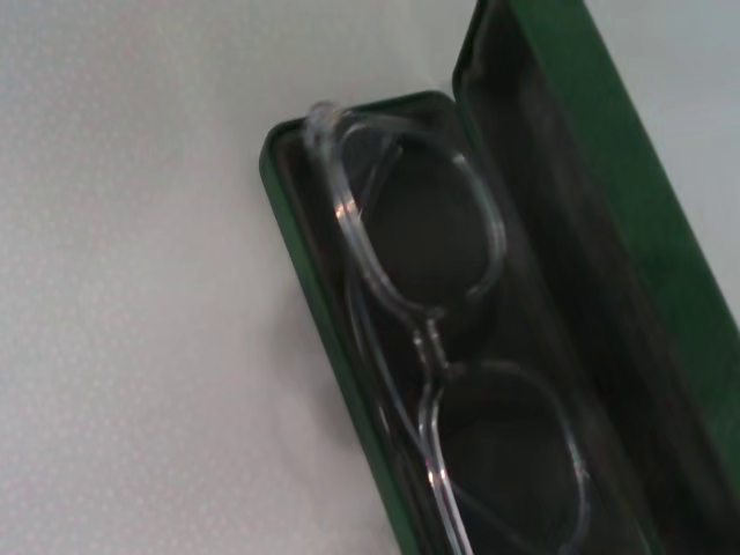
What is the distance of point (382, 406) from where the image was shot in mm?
186

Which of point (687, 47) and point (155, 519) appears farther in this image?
point (687, 47)

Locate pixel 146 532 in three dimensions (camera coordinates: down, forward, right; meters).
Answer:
(0.063, 0.177, -0.058)

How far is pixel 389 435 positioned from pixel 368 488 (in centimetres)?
2.2

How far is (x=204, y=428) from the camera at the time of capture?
0.188 metres

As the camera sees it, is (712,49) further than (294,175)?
Yes

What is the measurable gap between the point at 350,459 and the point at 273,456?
22 mm

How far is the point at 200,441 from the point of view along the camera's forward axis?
0.613 feet

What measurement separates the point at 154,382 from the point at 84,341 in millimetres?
21

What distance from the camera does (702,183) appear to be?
0.874 ft

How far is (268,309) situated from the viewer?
202 mm

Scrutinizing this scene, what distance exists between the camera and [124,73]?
20.7cm

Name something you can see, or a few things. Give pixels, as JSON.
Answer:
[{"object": "clear glasses", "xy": [434, 348]}]

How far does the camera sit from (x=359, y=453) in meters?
0.198

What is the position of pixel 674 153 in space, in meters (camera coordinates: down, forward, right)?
(-0.047, 0.266, 0.112)

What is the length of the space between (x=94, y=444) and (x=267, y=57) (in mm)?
126

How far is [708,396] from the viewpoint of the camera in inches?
5.98

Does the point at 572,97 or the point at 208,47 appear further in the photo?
the point at 208,47
